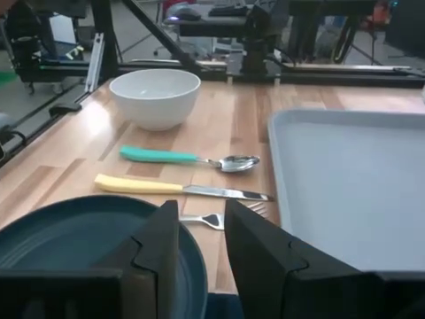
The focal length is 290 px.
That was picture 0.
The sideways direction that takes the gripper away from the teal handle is right.
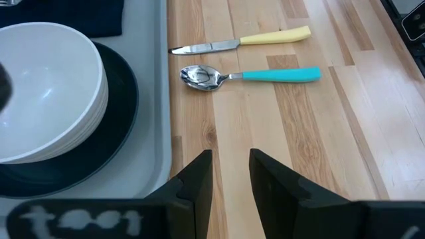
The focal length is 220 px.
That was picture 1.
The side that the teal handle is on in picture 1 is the right.
